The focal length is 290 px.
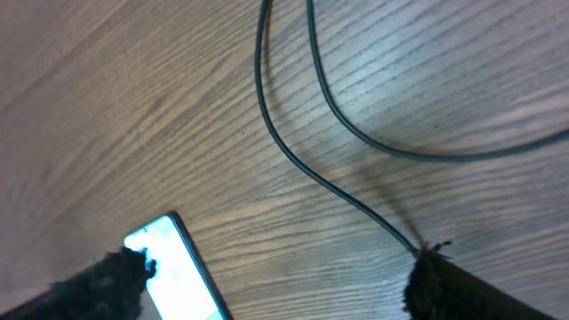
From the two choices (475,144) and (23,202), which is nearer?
(475,144)

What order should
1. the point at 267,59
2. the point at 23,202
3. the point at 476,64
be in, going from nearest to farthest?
the point at 476,64 → the point at 267,59 → the point at 23,202

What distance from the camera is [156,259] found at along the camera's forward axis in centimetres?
28.2

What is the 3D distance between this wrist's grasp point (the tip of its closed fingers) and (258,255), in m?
0.166

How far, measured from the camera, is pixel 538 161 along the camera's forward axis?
179 mm

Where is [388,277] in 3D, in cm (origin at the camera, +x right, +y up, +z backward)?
(8.1, -9.0, -21.8)

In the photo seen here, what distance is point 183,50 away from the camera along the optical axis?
0.251 metres

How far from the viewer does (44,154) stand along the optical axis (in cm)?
32.7

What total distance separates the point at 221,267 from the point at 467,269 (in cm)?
19.8

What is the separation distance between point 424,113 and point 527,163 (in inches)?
2.72

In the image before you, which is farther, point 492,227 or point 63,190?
point 63,190

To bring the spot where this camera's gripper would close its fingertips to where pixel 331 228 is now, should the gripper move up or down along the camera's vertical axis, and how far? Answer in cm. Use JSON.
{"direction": "down", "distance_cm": 2.1}

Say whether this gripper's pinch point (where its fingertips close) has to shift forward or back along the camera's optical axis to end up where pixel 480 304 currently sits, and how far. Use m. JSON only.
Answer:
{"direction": "back", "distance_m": 0.030}

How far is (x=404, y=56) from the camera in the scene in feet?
0.643

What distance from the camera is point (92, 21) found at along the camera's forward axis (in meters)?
0.280

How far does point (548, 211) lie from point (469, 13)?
0.441ft

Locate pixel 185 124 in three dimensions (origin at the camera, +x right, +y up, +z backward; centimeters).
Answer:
(-8.7, 3.1, -26.0)

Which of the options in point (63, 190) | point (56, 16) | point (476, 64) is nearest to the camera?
point (476, 64)

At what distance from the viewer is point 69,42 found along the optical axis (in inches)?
11.55

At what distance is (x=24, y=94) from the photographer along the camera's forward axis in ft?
1.067

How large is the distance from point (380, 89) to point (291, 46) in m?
0.074

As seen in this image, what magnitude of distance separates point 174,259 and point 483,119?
276 millimetres

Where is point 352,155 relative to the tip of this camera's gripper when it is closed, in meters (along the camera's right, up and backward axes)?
(0.053, 0.038, -0.121)

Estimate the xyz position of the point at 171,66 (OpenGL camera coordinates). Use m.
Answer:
(-0.099, 0.083, -0.257)

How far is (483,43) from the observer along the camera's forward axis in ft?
0.592

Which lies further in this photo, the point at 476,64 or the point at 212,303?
the point at 212,303

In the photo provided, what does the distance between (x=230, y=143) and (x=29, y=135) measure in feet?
0.861
